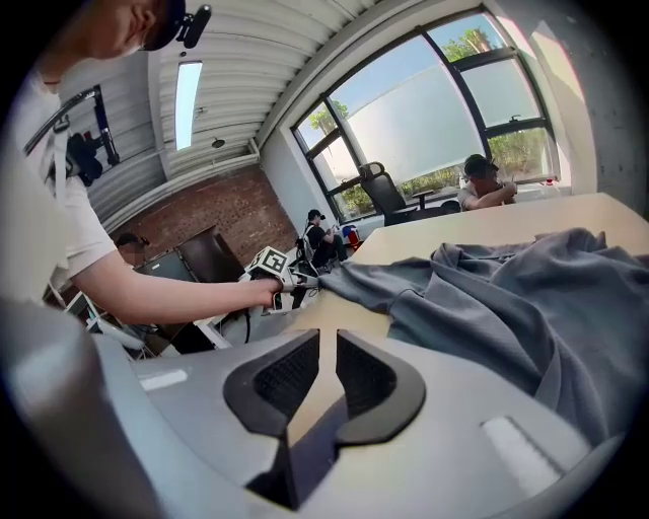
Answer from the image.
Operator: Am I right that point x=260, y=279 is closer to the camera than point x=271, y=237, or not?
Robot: yes
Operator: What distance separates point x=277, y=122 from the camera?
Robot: approximately 2.08 m
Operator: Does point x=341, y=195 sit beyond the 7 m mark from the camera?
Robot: no
